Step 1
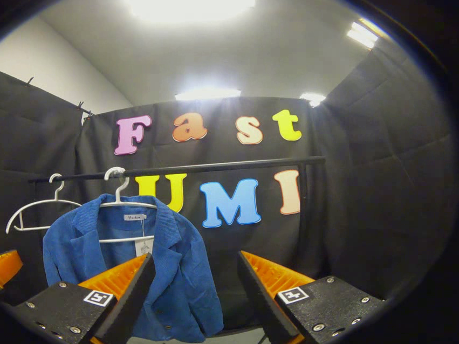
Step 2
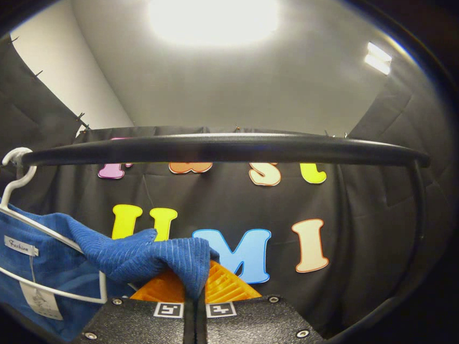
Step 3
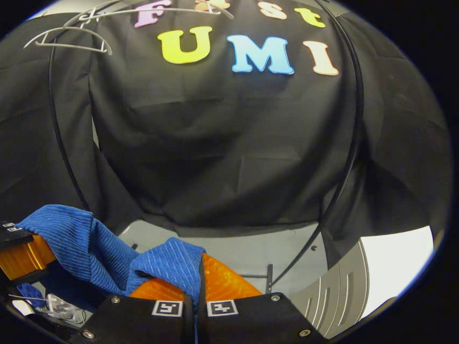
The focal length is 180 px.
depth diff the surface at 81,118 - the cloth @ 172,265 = 56.3 centimetres.
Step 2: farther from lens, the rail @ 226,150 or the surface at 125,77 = The surface at 125,77.
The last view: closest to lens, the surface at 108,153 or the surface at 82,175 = The surface at 82,175.
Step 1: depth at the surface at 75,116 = 92.9 centimetres.
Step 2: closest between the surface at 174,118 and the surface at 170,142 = The surface at 170,142.
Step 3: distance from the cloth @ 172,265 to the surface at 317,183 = 107.3 centimetres.
